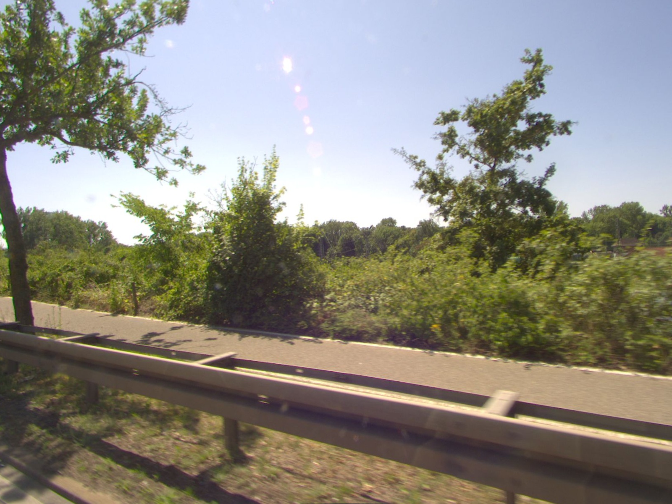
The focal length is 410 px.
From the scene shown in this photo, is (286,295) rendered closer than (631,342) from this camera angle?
No

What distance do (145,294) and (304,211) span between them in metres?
6.06

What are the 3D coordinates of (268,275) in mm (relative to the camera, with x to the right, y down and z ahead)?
(-1293, 440, 7922)

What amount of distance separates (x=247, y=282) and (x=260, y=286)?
26 centimetres

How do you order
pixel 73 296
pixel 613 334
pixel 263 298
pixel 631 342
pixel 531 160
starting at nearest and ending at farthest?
pixel 631 342
pixel 613 334
pixel 263 298
pixel 531 160
pixel 73 296

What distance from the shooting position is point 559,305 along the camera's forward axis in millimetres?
5765

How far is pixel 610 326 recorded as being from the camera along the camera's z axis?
534cm

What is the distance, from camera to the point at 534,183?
37.4 feet

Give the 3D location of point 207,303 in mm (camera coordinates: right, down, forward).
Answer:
(-2608, 1016, 8426)

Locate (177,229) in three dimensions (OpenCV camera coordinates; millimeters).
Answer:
(-5093, -705, 13367)

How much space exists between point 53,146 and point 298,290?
5257 millimetres

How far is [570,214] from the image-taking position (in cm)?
1203

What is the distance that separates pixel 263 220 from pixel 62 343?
4003 millimetres

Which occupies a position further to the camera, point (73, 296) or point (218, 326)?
point (73, 296)

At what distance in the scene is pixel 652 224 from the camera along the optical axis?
5228mm

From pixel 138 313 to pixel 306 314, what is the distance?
5.13 m

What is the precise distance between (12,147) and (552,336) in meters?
9.11

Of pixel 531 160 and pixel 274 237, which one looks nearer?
pixel 274 237

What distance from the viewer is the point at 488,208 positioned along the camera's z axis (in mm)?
10505

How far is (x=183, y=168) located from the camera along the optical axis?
752cm

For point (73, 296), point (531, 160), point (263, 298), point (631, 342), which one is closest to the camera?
point (631, 342)

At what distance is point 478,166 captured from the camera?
39.7 feet

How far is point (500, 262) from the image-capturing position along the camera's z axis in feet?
33.4
